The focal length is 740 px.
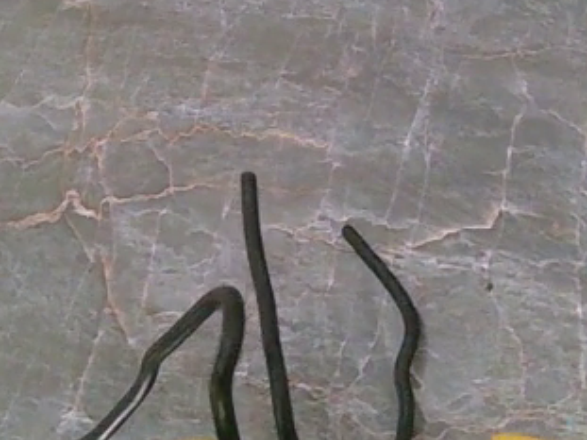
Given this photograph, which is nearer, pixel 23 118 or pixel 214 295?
pixel 214 295

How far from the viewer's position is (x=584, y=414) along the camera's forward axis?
12.0 cm

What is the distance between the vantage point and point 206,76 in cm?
18.4

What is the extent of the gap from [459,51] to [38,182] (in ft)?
0.364

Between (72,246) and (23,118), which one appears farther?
(23,118)

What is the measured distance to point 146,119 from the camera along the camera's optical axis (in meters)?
0.187

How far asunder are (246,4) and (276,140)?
0.043 meters

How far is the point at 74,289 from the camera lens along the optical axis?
0.175 m

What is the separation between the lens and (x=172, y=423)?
0.496 feet

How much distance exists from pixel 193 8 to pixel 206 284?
0.078m

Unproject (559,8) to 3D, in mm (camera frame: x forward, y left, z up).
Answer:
(150, -56, 44)

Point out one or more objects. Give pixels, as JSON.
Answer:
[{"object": "thin black wire", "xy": [250, 255]}]

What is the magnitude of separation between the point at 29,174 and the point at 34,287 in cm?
3.3

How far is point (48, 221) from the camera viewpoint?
0.187m

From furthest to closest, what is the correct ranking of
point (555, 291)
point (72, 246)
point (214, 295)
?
point (72, 246)
point (214, 295)
point (555, 291)

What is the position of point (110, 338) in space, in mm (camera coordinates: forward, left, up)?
(166, 40, -26)

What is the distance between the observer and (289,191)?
161 mm

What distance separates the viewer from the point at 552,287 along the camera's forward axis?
12.9 centimetres
